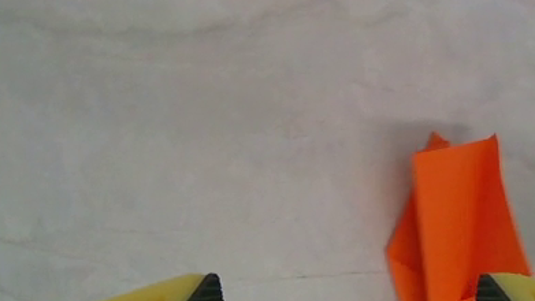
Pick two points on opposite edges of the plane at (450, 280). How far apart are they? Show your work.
True size ≈ 8.0 cm
Edge pixels: (397, 294), (525, 261)
Size in the image = √((525 - 397)² + (294 - 261)²) = 132 px
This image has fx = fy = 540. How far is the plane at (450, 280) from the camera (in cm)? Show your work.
Depth = focal length × true size / size in the image = 540 × 8.0 / 132 = 32.7 cm
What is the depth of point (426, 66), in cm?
39.5
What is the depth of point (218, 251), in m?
0.282
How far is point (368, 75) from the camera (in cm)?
36.6
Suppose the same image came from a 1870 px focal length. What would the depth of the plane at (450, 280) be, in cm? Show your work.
Depth = focal length × true size / size in the image = 1870 × 8.0 / 132 = 113.3 cm
